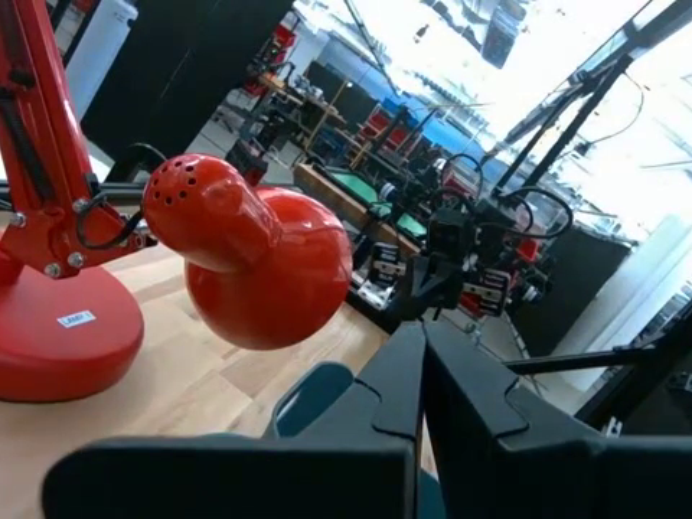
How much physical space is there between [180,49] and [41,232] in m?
2.61

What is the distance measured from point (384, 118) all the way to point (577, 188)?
6.053ft

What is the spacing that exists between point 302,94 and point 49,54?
4.51 m

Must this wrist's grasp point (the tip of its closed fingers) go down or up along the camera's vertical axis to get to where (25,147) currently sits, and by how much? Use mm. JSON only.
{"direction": "up", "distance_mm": 86}

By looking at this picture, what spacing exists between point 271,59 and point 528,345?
356.9 centimetres

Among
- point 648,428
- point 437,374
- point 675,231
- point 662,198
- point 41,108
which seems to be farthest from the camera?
point 662,198

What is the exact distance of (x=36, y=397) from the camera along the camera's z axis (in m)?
0.29

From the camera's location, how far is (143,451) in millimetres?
35

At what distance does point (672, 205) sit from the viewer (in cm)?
360.8

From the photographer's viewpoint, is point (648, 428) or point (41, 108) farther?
point (648, 428)

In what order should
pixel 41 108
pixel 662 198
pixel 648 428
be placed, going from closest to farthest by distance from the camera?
pixel 41 108 < pixel 648 428 < pixel 662 198

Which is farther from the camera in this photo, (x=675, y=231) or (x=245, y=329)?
(x=675, y=231)

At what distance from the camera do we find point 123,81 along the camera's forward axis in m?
2.73

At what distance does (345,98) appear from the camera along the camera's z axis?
4.39 metres

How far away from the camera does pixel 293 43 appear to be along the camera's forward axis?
14.891 feet

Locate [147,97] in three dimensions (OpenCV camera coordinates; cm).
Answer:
(-109.6, -90.3, 268.9)

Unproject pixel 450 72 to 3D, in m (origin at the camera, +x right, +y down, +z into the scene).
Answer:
(0.928, -1.651, 4.068)

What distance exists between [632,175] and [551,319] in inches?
57.33

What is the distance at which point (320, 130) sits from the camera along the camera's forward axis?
14.801ft

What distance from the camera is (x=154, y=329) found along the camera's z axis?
419 mm

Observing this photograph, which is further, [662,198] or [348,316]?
[662,198]

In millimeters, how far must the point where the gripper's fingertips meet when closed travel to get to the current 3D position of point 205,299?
240

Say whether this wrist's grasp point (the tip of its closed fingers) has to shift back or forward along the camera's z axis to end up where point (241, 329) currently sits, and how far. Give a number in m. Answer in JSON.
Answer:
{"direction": "forward", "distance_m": 0.217}

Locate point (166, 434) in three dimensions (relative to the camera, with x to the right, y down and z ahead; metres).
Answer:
(-0.125, 0.123, 0.336)

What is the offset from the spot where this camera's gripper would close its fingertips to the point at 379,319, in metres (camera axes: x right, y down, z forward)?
(0.038, 0.079, 0.665)

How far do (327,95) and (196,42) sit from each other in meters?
2.04

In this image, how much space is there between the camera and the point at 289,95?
4.59 meters
